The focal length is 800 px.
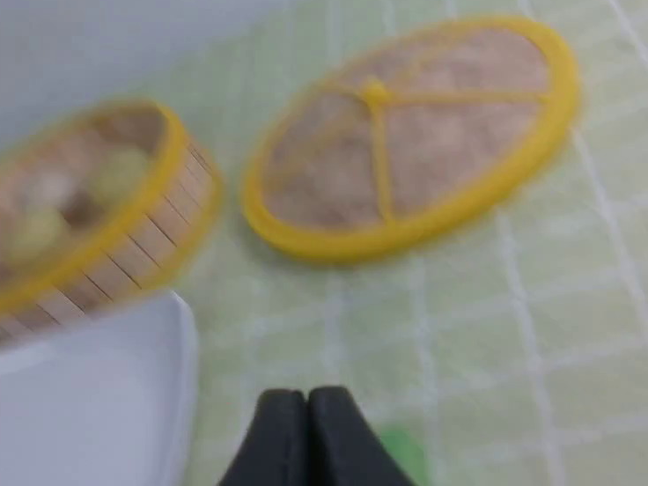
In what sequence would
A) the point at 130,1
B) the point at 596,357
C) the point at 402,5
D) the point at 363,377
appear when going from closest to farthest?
the point at 596,357, the point at 363,377, the point at 402,5, the point at 130,1

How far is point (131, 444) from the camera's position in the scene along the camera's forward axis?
43.5 centimetres

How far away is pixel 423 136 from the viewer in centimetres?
46.4

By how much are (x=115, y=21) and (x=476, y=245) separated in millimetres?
501

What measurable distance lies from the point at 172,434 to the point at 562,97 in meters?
0.28

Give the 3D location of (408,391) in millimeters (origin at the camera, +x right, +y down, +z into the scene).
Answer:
(39, 70, 380)

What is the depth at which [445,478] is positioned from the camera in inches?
13.41

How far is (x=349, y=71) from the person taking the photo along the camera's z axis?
0.54m

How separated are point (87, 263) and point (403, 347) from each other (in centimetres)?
21.2

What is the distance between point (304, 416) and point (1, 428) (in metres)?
0.45

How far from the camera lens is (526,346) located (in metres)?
0.37

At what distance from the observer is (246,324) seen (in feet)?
1.53

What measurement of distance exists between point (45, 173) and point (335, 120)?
272 mm

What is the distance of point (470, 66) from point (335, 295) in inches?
6.46

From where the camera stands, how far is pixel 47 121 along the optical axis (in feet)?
2.79

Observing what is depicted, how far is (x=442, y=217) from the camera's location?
430 mm

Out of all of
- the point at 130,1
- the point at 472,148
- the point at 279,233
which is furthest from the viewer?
the point at 130,1

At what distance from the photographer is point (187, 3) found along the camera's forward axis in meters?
0.76

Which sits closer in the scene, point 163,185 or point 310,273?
point 310,273

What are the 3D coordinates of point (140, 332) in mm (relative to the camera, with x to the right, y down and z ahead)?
(-113, 55, 487)

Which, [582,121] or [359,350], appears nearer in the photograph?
[359,350]

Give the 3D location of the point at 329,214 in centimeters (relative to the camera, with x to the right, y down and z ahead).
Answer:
(0.3, -1.7, 47.0)

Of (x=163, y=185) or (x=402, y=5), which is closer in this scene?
(x=163, y=185)
